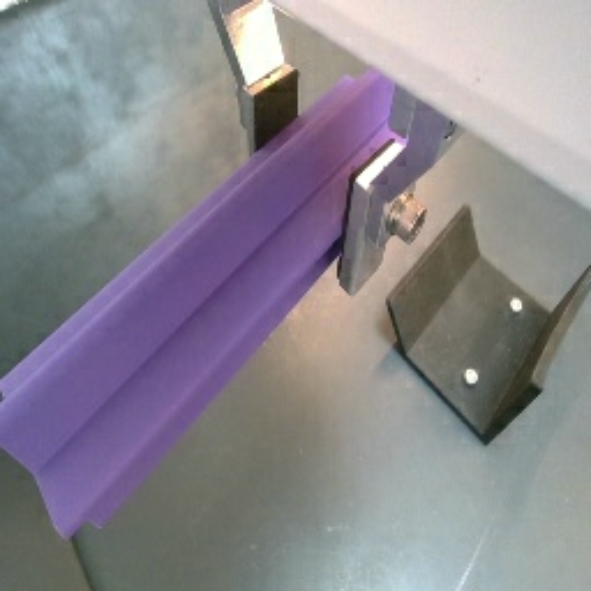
From the lens, the fixture at (488, 335) is about 0.306 metres away.
From the lens, point (529, 273) is about 0.344 metres away.
From the lens, point (123, 289) is about 0.106 metres away.
From the lens, point (345, 529) is about 0.246 metres away.
From the lens, point (208, 181) is about 0.320 metres away.
From the lens, point (15, 135) is about 0.250 metres away.
Point (317, 382) has a depth from the camera of 0.294 metres.
